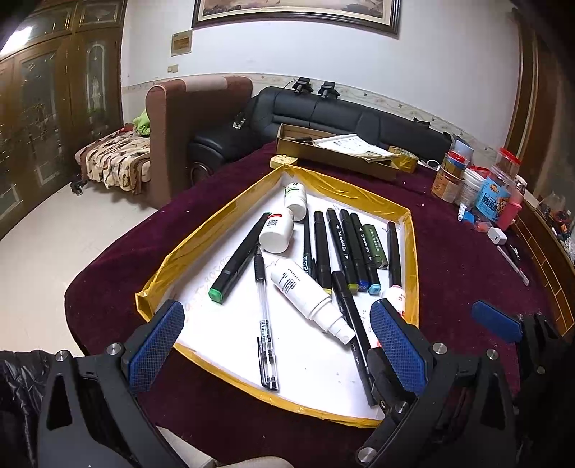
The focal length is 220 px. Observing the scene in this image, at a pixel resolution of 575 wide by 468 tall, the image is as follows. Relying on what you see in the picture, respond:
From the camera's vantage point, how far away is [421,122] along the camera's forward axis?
4.189 feet

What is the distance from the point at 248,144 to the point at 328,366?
1485 millimetres

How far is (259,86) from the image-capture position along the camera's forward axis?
5.387ft

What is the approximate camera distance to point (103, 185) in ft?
5.584

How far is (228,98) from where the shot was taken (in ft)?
4.621

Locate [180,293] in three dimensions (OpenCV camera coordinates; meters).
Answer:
(-0.096, 0.056, 0.203)

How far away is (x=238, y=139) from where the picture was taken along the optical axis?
1.354m

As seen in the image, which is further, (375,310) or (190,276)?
(190,276)

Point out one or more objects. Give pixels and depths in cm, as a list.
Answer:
- white bottle (300, 293): 19.3 cm

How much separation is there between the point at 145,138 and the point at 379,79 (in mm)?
2059

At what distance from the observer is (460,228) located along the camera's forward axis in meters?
0.391

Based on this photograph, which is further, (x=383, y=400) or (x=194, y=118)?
(x=194, y=118)

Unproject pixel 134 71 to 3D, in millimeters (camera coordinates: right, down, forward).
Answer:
(-1869, -2168, 1840)

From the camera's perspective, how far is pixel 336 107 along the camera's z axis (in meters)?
1.373

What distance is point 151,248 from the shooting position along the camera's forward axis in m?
0.234

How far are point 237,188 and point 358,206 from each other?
206mm

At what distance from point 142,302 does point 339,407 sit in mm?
180

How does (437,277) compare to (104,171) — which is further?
(104,171)
